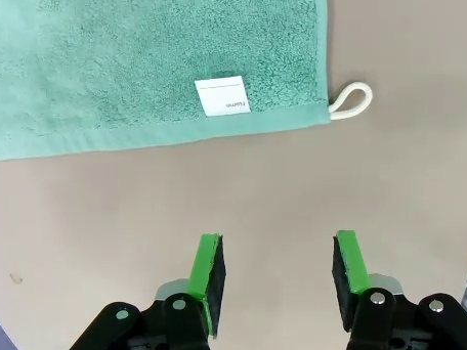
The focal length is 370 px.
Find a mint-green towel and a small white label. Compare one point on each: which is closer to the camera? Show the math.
Mint-green towel: pixel (95, 7), depth ~ 21.9 cm
Small white label: pixel (223, 95), depth ~ 24.6 cm
Comparison: 21.9 < 24.6
Closer: mint-green towel
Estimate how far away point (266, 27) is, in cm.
22.7
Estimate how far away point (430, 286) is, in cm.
32.5
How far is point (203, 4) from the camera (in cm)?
22.1
